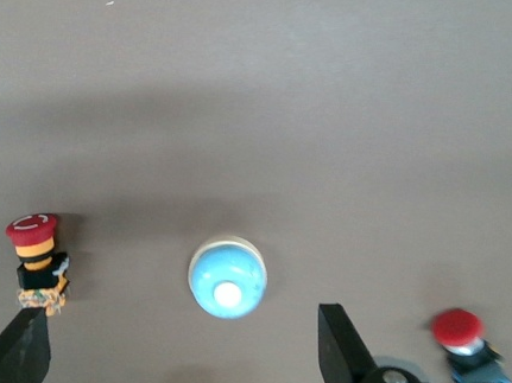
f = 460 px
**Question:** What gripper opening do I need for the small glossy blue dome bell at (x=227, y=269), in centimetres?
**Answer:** 6.1

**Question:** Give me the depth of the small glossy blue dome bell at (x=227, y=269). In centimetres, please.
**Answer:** 35.6

